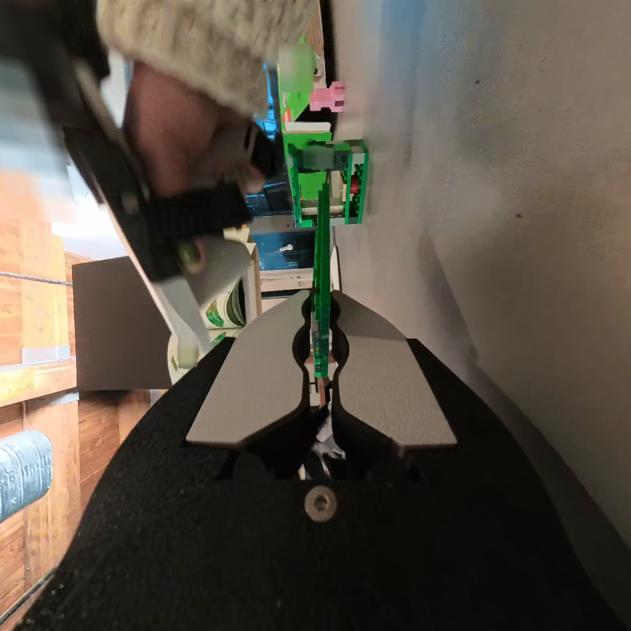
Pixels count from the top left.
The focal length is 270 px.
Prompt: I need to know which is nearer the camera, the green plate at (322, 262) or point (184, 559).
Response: point (184, 559)

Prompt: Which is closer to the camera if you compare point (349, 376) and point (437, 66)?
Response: point (349, 376)

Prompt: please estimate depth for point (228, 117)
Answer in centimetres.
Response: 14.8 cm

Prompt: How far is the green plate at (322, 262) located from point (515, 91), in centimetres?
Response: 6.9 cm

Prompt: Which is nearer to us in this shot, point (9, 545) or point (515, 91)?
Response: point (515, 91)

